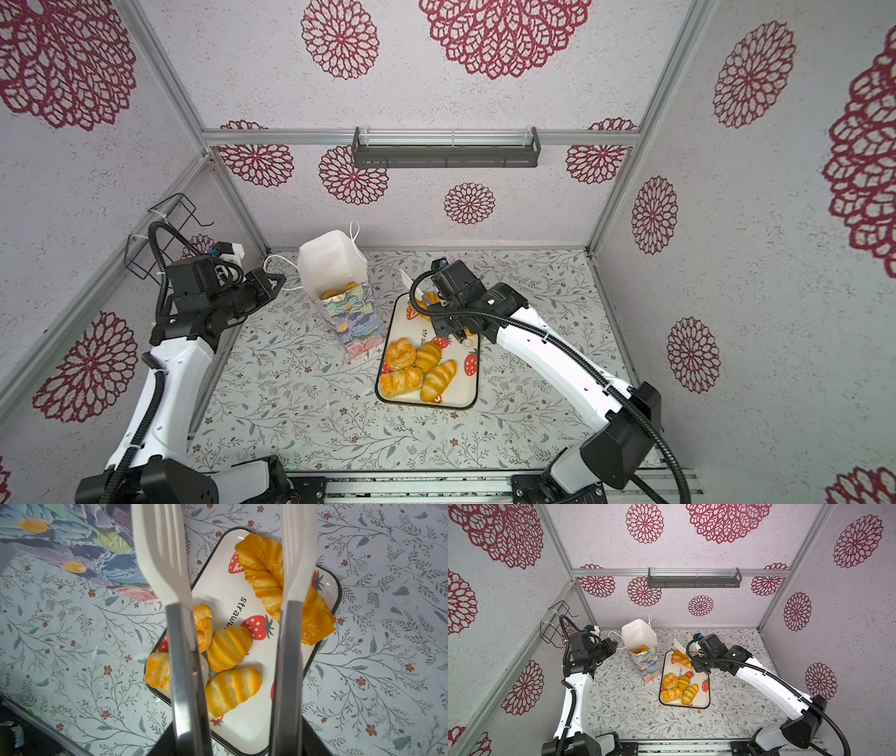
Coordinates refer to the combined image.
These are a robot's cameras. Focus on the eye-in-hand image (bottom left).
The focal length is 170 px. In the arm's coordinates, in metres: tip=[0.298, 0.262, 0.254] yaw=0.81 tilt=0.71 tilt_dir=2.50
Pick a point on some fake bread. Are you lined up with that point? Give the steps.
Fake bread: pixel (229, 648)
Spot straight below the gripper: (249, 672)
Offset right in the image ≈ -0.032 m
Offset up in the image ≈ 0.038 m
Image right, in the arm's axes = (cos(yaw), sin(yaw)) = (cos(0.81), sin(0.81)) = (0.689, 0.724)
Image up, in the arm's axes = (-sin(yaw), cos(yaw)) = (-0.724, 0.689)
Move = offset right · image right + offset up · image up = -0.032 · (0.689, 0.724) + 0.038 · (-0.724, 0.689) = (-0.050, 0.003) m
Target = tip + move = (0.298, 0.262) + (-0.050, 0.003) = (0.248, 0.265) m
Length of the move = √((-0.050)² + 0.003²) = 0.050 m
Lined up (within 0.02 m)? 0.050 ≥ 0.02, so no
